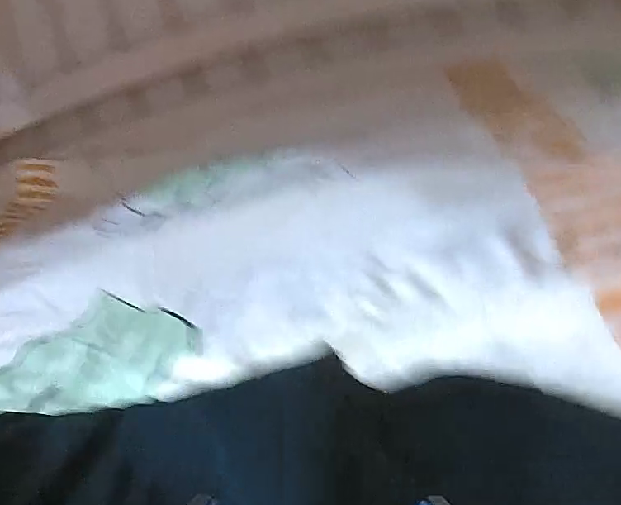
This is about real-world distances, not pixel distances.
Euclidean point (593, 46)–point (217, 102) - 67.4 cm
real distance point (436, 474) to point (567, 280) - 17.5 cm
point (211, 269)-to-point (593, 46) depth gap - 38.8 cm
